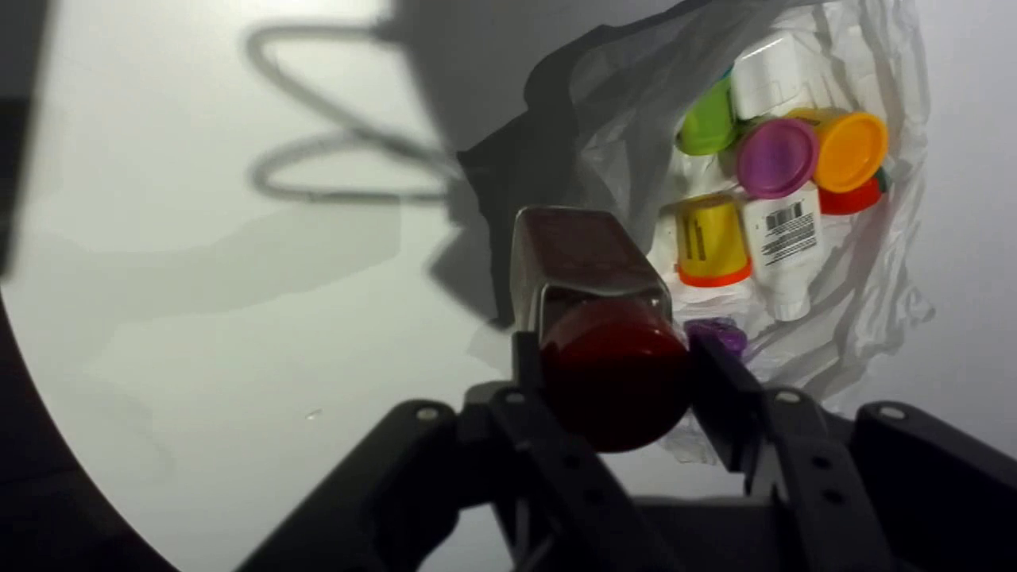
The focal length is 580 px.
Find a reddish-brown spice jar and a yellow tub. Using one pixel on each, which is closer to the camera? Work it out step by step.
Reddish-brown spice jar: pixel (587, 242), depth ≈ 20.8 cm
Yellow tub: pixel (713, 237), depth ≈ 39.9 cm
Depths: 20.8 < 39.9
Closer to the camera: reddish-brown spice jar
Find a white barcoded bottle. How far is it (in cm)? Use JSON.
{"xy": [786, 242], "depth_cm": 41.5}
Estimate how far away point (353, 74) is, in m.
0.35
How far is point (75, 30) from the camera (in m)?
0.31
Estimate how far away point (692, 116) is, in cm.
35.7
